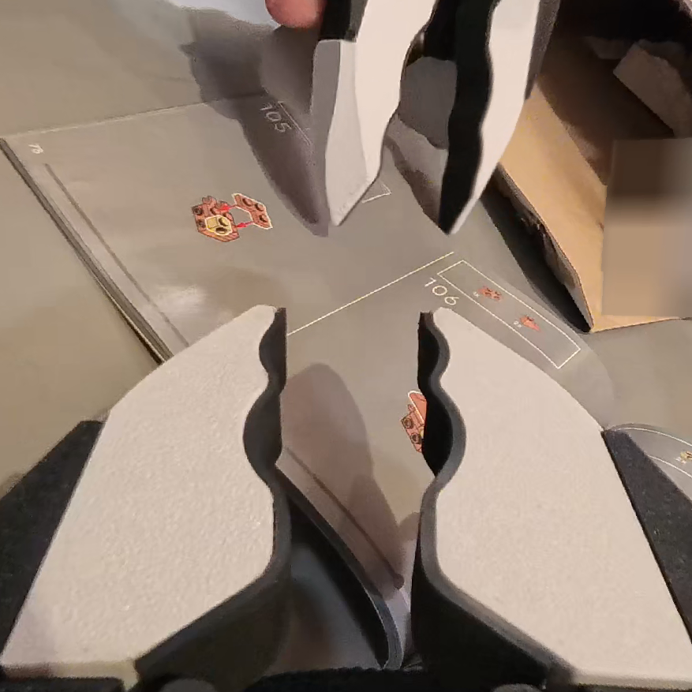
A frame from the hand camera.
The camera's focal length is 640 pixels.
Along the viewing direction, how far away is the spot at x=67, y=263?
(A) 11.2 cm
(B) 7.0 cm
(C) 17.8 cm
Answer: C
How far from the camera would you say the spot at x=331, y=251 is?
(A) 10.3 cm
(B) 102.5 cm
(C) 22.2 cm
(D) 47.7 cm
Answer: C
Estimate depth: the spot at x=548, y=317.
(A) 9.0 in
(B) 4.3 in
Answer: A
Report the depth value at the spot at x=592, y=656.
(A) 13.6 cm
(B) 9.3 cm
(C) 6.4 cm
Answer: C
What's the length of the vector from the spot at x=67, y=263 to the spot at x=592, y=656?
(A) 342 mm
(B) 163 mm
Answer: B
